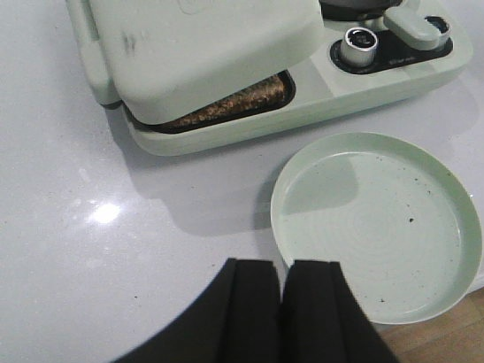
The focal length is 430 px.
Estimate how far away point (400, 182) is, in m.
0.41
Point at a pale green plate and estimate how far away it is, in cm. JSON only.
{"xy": [364, 201], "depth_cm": 39.5}
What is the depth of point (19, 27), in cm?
46.8
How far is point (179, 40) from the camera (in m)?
0.32
